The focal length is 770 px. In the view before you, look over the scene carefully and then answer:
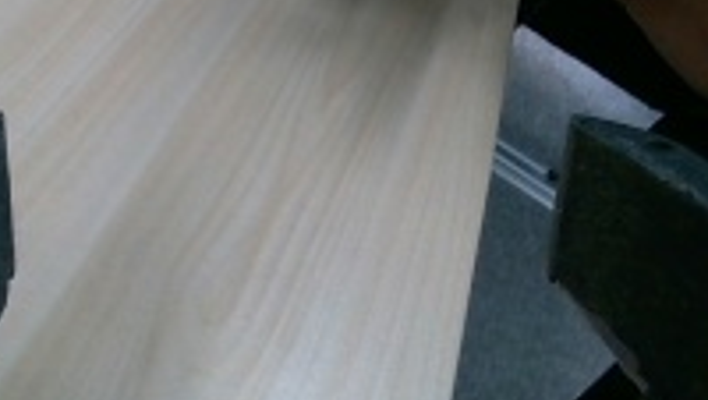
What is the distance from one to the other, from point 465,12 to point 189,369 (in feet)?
0.769

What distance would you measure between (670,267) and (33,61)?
0.183m

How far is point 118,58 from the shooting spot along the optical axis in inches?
9.05

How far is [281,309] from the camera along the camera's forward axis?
0.692 ft

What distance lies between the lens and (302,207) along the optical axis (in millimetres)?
237

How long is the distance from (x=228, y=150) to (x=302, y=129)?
0.033m

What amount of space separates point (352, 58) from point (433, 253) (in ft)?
0.276

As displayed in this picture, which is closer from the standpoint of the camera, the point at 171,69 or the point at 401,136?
the point at 171,69

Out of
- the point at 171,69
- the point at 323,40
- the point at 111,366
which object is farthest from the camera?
the point at 323,40

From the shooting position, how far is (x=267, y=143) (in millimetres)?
245

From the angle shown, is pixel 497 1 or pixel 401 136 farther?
pixel 497 1

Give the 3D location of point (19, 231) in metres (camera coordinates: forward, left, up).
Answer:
(0.180, 0.082, -0.008)

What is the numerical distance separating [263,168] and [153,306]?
64 millimetres

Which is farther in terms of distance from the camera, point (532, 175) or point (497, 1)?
point (532, 175)

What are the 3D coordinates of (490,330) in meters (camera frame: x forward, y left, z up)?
(1.292, -0.205, -0.201)

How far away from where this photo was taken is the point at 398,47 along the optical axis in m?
0.315

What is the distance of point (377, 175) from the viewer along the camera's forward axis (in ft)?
0.865

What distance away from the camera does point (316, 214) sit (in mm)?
238

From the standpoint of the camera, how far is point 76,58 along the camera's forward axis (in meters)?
0.220

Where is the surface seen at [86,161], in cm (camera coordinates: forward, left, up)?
(20.2, 7.3, 1.0)

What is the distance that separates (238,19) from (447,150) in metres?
0.091

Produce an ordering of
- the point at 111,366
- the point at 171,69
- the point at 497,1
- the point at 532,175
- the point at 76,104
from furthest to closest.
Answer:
the point at 532,175 > the point at 497,1 > the point at 171,69 > the point at 76,104 > the point at 111,366

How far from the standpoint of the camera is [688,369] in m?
0.085
